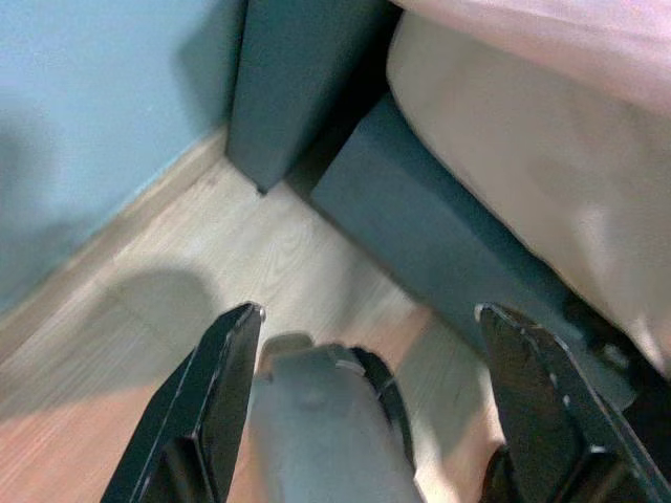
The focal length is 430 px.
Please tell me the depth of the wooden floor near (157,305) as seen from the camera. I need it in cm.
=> 53.2 centimeters
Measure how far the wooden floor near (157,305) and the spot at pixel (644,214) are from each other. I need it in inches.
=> 19.9 inches
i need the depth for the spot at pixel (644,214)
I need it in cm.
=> 26.3 centimeters
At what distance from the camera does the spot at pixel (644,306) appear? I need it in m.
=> 0.306 meters
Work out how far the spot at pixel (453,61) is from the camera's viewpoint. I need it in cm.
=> 29.4 centimeters
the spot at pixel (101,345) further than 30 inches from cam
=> no
